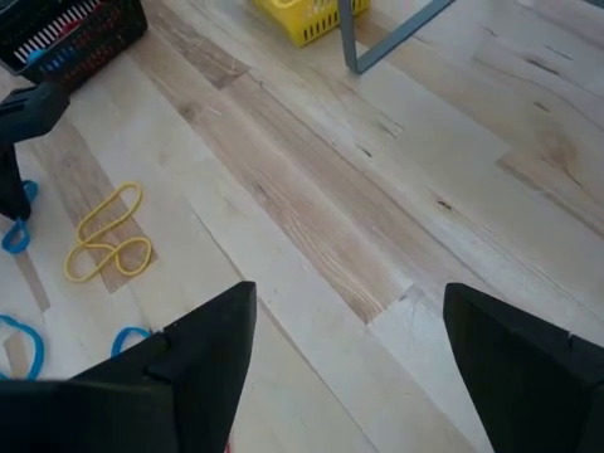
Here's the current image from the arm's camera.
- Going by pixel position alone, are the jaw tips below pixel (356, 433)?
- No.
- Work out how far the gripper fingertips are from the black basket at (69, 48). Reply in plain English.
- From the fingertips, the distance to the black basket at (69, 48) comes to 43.1 centimeters.
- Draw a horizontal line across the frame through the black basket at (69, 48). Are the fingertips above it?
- No.
